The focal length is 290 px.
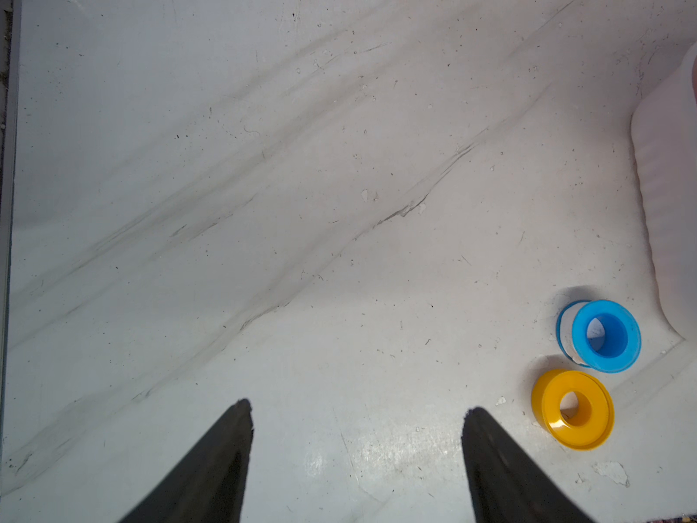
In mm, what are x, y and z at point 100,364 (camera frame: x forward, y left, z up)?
(283, 223, -87)

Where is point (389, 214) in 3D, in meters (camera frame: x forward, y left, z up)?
(0.276, -0.040, 0.042)

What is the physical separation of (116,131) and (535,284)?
1.419 ft

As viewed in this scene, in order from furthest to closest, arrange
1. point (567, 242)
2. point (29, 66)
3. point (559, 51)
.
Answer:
point (29, 66) > point (559, 51) > point (567, 242)

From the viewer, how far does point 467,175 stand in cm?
27.3

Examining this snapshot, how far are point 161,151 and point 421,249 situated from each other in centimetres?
27.3

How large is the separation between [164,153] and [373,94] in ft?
0.71

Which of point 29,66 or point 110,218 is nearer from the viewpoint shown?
point 110,218

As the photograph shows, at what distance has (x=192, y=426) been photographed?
0.877 feet

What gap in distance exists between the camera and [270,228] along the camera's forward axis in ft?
0.94

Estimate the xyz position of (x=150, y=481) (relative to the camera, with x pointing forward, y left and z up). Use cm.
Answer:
(26.5, 16.7, -17.6)

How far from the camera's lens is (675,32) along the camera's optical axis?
10.70 inches

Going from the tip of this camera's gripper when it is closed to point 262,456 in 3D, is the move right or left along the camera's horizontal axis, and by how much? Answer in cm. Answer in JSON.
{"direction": "left", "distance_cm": 7.9}

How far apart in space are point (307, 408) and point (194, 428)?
0.10 meters

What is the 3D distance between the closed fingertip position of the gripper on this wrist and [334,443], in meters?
0.18

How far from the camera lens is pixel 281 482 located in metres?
0.25

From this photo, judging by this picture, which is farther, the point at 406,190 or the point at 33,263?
the point at 33,263

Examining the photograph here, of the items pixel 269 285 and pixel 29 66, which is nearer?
pixel 269 285

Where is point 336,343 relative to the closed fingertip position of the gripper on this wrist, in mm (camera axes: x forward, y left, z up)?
(169, 16, -19)

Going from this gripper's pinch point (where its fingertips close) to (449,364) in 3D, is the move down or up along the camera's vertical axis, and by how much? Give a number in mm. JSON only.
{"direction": "down", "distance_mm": 35}

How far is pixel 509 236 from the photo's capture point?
0.26 meters

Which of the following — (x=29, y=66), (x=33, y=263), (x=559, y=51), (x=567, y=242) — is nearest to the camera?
(x=567, y=242)

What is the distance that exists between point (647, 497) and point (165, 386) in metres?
0.41

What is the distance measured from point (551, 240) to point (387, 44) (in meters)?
0.24

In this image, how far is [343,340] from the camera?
0.27m

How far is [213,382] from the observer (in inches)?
10.66

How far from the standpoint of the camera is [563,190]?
0.26 meters
